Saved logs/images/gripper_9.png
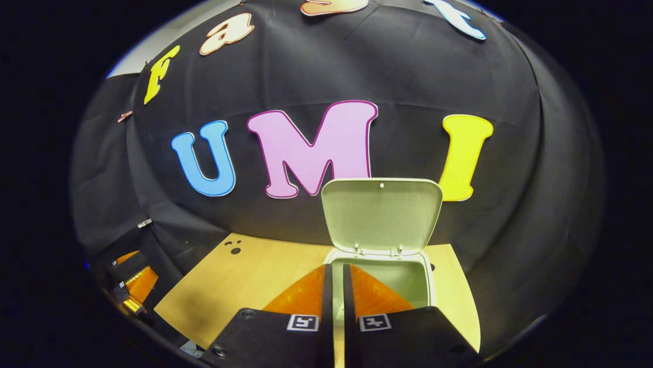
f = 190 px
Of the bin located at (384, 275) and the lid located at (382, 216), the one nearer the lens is the lid.
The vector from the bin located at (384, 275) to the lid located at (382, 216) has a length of 20.8 centimeters.
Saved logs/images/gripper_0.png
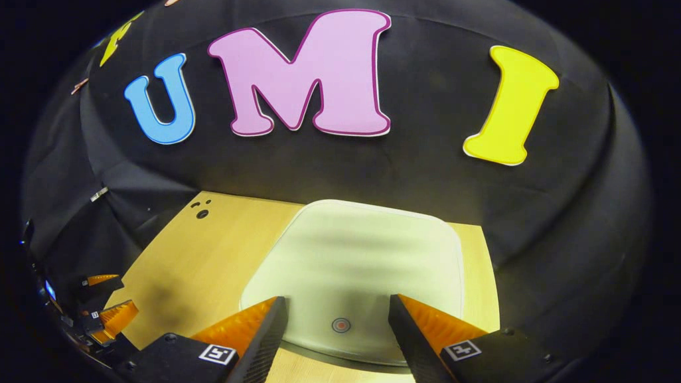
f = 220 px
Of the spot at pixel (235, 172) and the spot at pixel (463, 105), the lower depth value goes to the spot at pixel (463, 105).
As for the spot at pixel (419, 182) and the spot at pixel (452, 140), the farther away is the spot at pixel (419, 182).
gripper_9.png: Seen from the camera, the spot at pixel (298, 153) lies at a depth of 48.9 centimeters.
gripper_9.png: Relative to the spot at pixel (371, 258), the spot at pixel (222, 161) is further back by 21.2 centimeters.
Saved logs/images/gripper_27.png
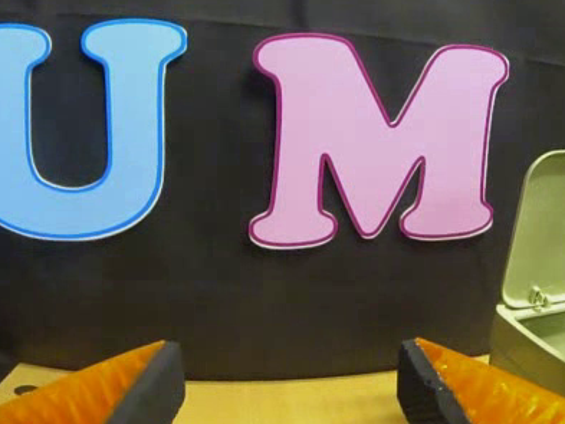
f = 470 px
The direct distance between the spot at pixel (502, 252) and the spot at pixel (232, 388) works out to 50.0 centimeters.
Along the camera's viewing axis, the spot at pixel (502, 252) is 66.6 centimeters out.
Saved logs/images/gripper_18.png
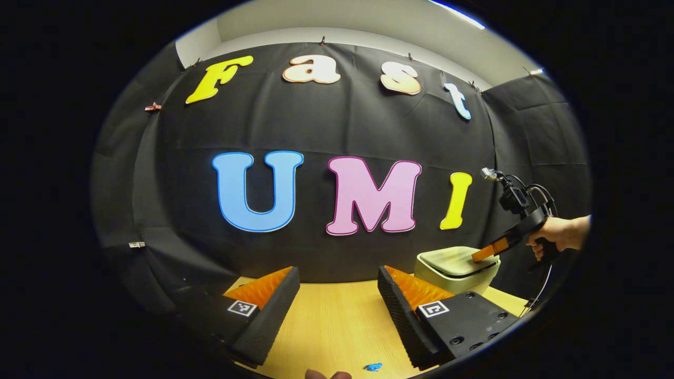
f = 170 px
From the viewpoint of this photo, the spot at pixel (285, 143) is 53.8 centimeters away.
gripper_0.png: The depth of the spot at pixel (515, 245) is 51.2 centimeters.
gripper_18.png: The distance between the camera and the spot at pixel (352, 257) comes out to 61.8 centimeters.
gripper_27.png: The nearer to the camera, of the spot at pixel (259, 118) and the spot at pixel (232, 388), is the spot at pixel (259, 118).
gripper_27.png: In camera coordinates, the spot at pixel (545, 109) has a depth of 61.0 centimeters.
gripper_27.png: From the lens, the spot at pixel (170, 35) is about 50.8 centimeters away.
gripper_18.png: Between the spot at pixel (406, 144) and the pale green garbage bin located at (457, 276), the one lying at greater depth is the spot at pixel (406, 144).
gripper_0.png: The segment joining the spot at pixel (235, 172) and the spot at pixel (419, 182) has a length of 51.5 centimeters.
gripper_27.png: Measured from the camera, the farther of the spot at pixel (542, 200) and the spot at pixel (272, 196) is the spot at pixel (272, 196).
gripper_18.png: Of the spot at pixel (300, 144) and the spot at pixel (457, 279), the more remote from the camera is the spot at pixel (300, 144).
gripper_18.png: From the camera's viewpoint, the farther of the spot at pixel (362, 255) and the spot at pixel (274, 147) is the spot at pixel (362, 255).
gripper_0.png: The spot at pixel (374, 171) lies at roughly 48.7 centimeters from the camera.
